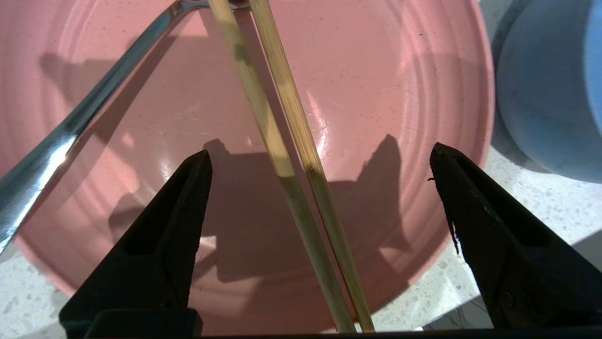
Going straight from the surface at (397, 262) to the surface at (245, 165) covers 85mm.
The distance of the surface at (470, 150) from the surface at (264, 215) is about 100mm.
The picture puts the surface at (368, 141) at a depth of 155mm.
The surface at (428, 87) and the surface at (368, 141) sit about 39mm from each other.
